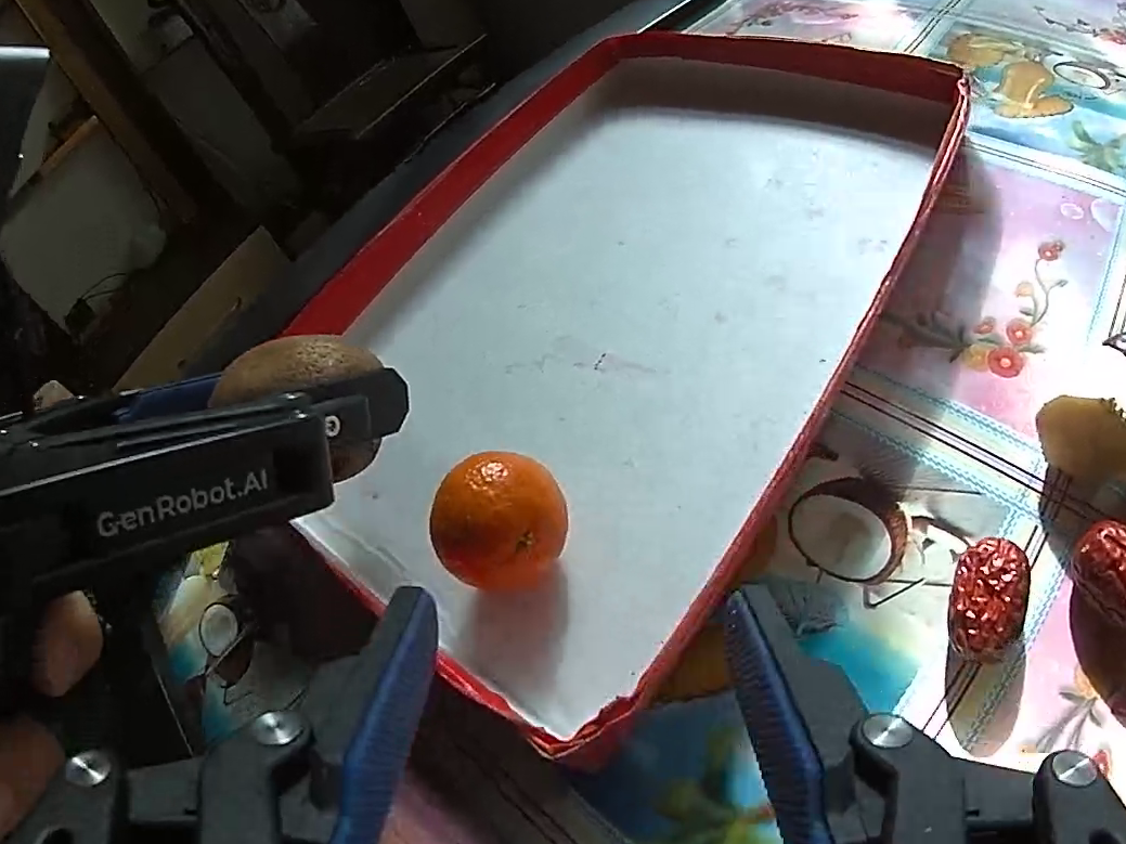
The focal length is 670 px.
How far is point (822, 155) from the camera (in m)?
0.246
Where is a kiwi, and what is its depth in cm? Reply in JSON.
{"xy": [294, 362], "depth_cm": 16.4}
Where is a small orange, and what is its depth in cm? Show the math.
Position in the image: (500, 521)
Opposite edges: (499, 452), (499, 593)
Apparent size = 593 - 452 = 141 px
Real size ≈ 3.5 cm
Depth = focal length · real size / apparent size = 670 · 3.5 / 141 = 16.6 cm
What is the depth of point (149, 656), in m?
0.215
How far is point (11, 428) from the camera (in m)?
0.121
